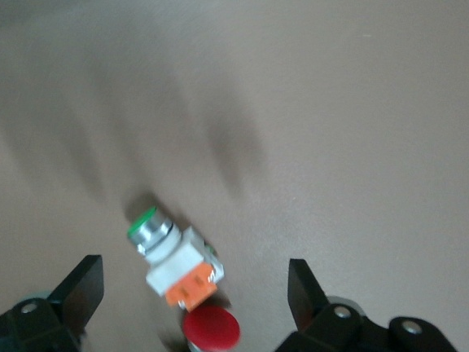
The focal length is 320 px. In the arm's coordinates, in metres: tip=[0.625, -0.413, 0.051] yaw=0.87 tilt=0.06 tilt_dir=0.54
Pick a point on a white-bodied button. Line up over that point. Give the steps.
White-bodied button: pixel (174, 257)
Spot straight below the gripper: (196, 258)
Gap right in the picture ~ -0.014 m
Gap up in the picture ~ 0.001 m
Picture right, in the arm's axes = (cos(yaw), sin(yaw)) = (cos(0.87), sin(0.87)) = (0.645, 0.764)
Picture up, in the arm's axes = (-sin(yaw), cos(yaw)) = (-0.764, 0.645)
Move = gap right * picture right + gap up * picture up = -0.014 * (0.645, 0.764) + 0.001 * (-0.764, 0.645) = (-0.010, -0.010) m
Goal = tip + move = (0.625, -0.413) + (-0.010, -0.010) = (0.615, -0.423) m
Length of the move = sqrt((-0.010)**2 + (-0.010)**2) = 0.014 m
Lined up already (within 0.02 m)? 0.014 < 0.02, so yes
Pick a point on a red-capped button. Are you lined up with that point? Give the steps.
Red-capped button: pixel (211, 328)
Spot straight below the gripper: (196, 258)
Gap right in the picture ~ 0.008 m
Gap up in the picture ~ -0.052 m
Picture right, in the arm's axes = (cos(yaw), sin(yaw)) = (cos(0.87), sin(0.87)) = (0.645, 0.764)
Picture up, in the arm's axes = (-sin(yaw), cos(yaw)) = (-0.764, 0.645)
Move = gap right * picture right + gap up * picture up = 0.008 * (0.645, 0.764) + (-0.052) * (-0.764, 0.645) = (0.045, -0.027) m
Goal = tip + move = (0.625, -0.413) + (0.045, -0.027) = (0.670, -0.440) m
Length of the move = sqrt(0.045**2 + (-0.027)**2) = 0.052 m
Lined up (within 0.02 m)? 0.052 >= 0.02, so no
